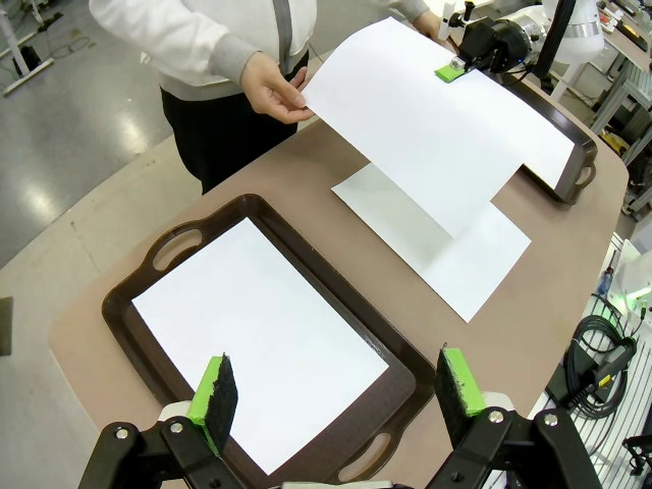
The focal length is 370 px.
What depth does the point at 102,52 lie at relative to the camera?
208.3 cm

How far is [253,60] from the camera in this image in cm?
46.1

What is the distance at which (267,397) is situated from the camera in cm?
43.3

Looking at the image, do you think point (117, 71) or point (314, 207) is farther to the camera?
point (117, 71)

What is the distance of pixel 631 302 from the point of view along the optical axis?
2.228 ft

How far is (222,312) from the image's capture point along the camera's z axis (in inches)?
18.78

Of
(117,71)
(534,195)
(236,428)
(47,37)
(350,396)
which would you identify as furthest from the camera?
(47,37)

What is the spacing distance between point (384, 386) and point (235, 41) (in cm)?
52.0

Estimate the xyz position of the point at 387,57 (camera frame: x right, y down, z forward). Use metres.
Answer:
(0.086, -0.266, 0.460)

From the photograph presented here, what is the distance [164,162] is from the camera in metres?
1.66

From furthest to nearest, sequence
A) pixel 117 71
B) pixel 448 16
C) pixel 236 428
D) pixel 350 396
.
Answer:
pixel 117 71
pixel 448 16
pixel 350 396
pixel 236 428

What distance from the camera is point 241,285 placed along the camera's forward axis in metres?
0.50

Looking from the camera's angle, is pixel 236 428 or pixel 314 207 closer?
pixel 236 428

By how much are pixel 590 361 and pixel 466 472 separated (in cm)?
79.3

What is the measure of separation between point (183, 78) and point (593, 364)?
0.96 m

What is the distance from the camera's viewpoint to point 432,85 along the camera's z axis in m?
0.44

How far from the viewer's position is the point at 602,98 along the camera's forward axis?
6.834ft

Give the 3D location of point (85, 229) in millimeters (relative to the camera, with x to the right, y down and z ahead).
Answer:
(-1121, -90, 1465)

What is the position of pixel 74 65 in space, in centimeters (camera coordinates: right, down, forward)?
(-183.8, -134.5, 201.2)

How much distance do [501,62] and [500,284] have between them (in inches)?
13.59

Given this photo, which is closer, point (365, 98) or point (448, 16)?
point (365, 98)

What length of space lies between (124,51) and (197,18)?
2.32 m

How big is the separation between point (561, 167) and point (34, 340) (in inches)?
77.04
